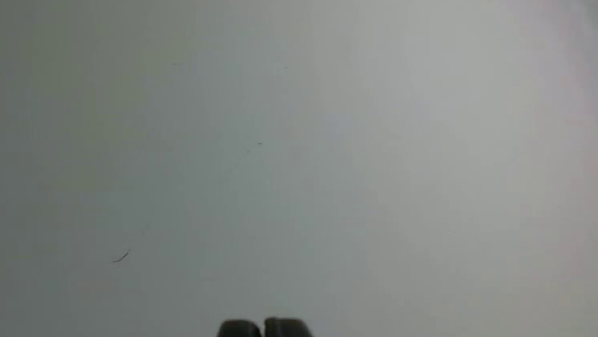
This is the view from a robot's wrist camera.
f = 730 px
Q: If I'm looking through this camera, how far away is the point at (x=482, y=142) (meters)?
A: 0.845 m
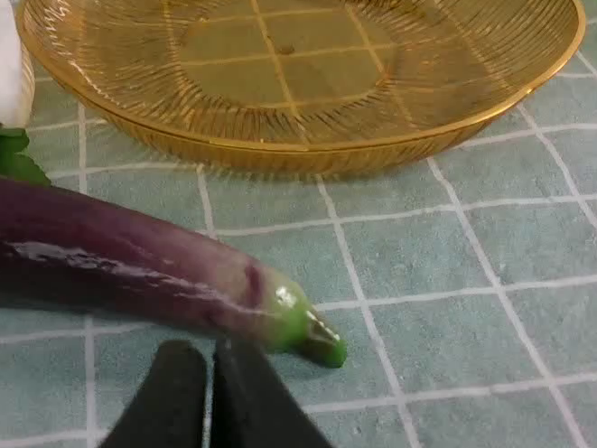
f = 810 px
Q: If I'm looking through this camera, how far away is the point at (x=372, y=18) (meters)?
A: 0.428 m
